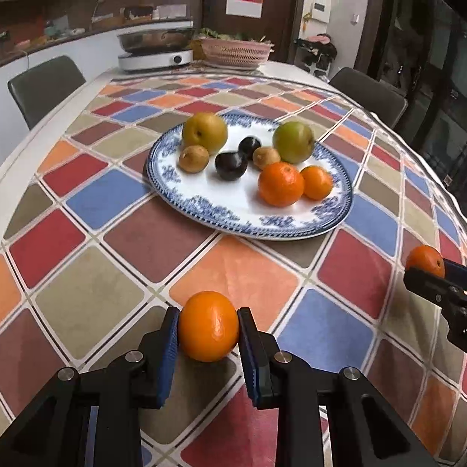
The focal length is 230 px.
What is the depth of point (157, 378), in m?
0.070
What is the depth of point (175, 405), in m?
0.112
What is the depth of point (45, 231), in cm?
17.7
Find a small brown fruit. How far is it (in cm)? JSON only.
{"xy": [195, 156], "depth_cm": 20.2}
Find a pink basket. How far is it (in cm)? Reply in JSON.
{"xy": [249, 58], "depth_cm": 50.2}
